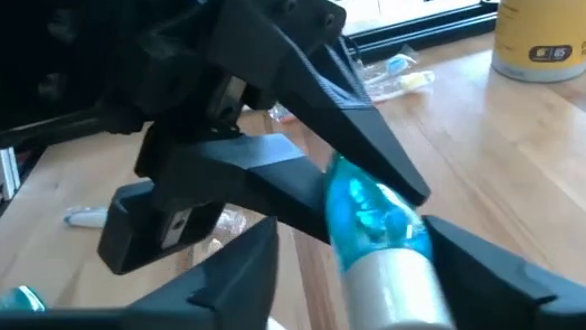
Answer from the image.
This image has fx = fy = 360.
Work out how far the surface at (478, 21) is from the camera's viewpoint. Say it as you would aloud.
five hundred eighteen millimetres
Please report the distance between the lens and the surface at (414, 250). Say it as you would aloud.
eighty-two millimetres
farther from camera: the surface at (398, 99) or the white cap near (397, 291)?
the surface at (398, 99)
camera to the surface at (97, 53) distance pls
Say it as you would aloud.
one hundred nineteen millimetres
